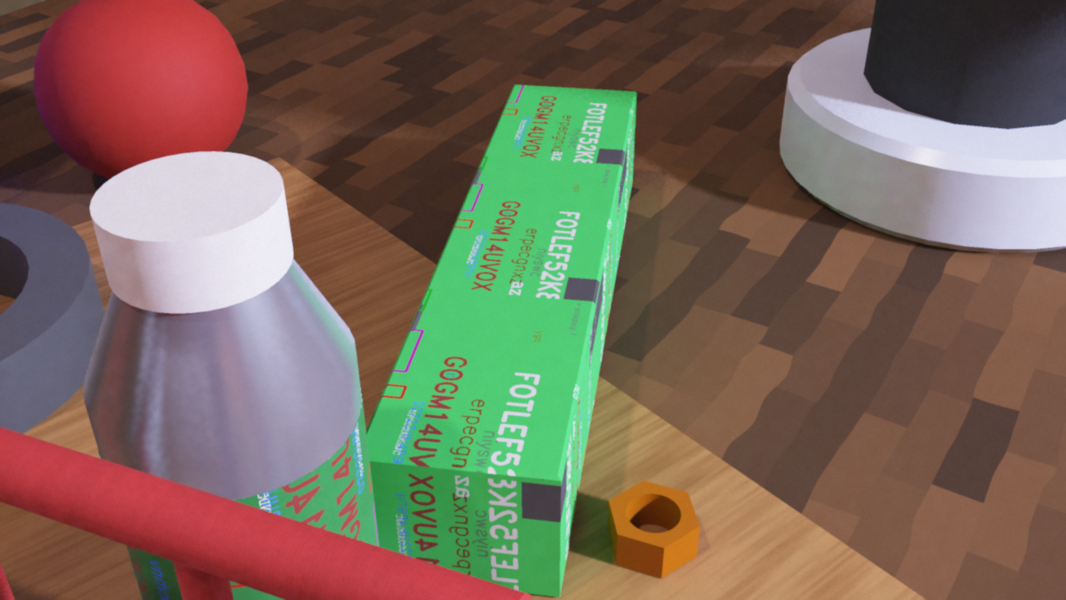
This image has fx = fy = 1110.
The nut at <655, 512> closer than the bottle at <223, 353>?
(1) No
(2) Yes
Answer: 1
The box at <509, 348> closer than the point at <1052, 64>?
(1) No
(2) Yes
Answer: 2
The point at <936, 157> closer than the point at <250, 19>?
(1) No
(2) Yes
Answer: 2
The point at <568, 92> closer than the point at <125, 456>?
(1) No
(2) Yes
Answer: 1
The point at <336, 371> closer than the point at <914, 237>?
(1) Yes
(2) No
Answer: 1
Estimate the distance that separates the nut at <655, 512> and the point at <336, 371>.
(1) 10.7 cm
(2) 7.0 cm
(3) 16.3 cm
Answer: 1
